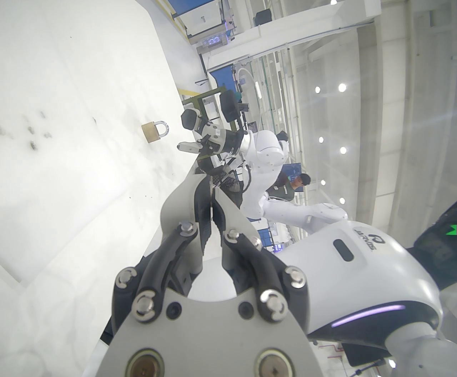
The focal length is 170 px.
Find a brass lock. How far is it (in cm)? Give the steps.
Location: (150, 129)
Endpoints: (153, 121), (159, 139)
Size in pixels = sqrt((159 - 153)^2 + (139 - 121)^2) = 19 px
True size ≈ 4.3 cm
Distance = focal length * true size / size in pixels = 170 * 4.3 / 19 = 38.5 cm
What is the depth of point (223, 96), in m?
0.344
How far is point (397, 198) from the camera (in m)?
3.535
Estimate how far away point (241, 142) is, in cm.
41.0
